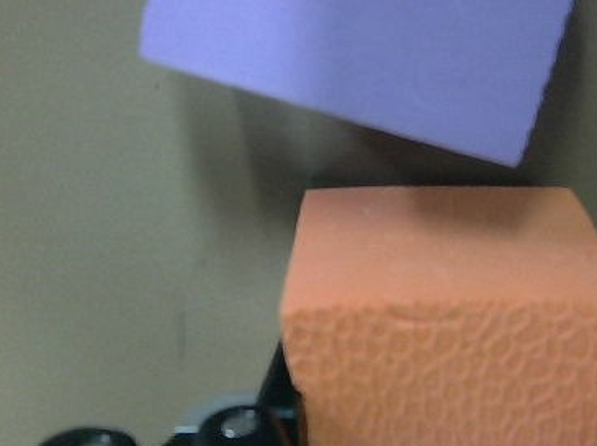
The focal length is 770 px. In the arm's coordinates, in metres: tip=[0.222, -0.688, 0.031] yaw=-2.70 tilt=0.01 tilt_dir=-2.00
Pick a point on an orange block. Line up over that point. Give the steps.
Orange block: at (466, 325)
Where the gripper would land: (452, 349)
Error right in the picture ≈ 0.000 m
Error up in the picture ≈ 0.020 m
Picture right, in the arm's axes = (cos(yaw), sin(yaw)) = (cos(-2.70), sin(-2.70)) = (-0.904, -0.427)
Picture up, in the arm's axes = (-sin(yaw), cos(yaw)) = (0.427, -0.904)
Move = error right × picture right + error up × picture up = 0.000 × (-0.904, -0.427) + 0.020 × (0.427, -0.904) = (0.009, -0.018) m
Goal = tip + move = (0.222, -0.688) + (0.009, -0.018) = (0.231, -0.706) m
Distance to move = √(0.009² + (-0.018)²) = 0.02012 m
Already lined up (within 0.02 m)? 0.02012 ≥ 0.02, so no
